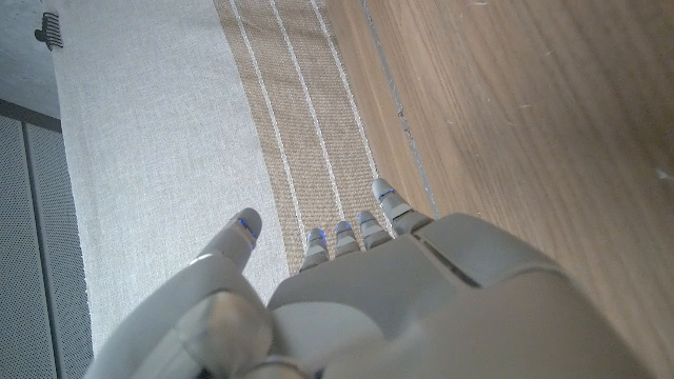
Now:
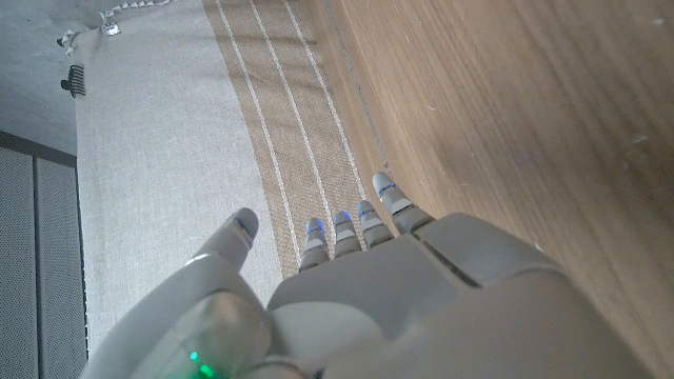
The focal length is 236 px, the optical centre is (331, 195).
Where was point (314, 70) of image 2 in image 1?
[316, 16]
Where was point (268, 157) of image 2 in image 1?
[266, 116]
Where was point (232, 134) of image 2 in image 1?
[226, 90]
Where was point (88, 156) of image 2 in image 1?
[73, 116]
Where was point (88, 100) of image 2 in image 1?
[67, 53]
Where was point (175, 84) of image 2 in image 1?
[161, 34]
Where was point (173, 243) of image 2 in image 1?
[168, 209]
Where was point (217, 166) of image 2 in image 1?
[211, 127]
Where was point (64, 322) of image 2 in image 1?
[71, 288]
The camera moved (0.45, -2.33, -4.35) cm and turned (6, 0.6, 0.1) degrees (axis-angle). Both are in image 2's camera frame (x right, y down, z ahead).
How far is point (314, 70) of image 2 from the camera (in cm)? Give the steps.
Match in image 1: (316, 16)
Lens distortion: small, but non-square pixels can throw off triangulation
Depth by eye ≈ 73.1 cm
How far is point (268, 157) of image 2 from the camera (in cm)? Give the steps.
Match in image 1: (266, 116)
Lens distortion: small, but non-square pixels can throw off triangulation
Depth by eye ≈ 66.9 cm
